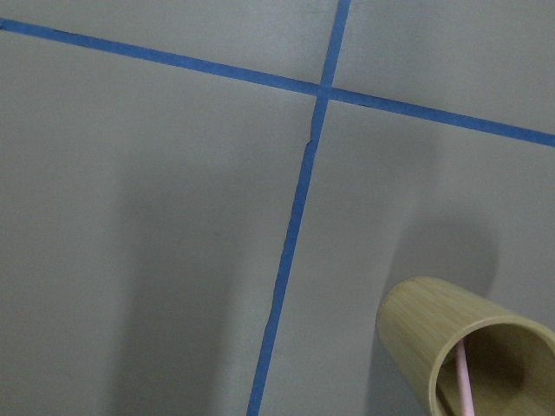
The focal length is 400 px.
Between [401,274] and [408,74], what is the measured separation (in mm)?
170

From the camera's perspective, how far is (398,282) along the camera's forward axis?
34.2 centimetres

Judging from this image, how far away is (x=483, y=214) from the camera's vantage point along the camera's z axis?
340mm

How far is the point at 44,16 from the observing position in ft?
1.134

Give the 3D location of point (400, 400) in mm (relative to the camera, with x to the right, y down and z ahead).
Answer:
(104, 166, 342)

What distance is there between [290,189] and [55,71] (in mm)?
227

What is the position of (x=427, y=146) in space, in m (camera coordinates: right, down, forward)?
(0.127, -0.051, 0.340)

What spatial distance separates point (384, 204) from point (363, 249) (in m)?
0.042

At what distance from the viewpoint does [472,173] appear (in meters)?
0.340

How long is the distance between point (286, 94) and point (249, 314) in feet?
0.625

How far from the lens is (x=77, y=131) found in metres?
0.346

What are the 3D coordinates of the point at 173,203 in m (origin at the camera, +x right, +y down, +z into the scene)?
(-0.091, -0.003, 0.345)

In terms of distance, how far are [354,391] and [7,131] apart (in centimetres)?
37.4

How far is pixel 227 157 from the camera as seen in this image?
0.344 m

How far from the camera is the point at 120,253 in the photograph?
0.346 meters

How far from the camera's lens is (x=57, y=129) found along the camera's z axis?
13.61 inches

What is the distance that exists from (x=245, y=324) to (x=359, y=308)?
0.098m

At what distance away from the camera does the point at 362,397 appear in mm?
343
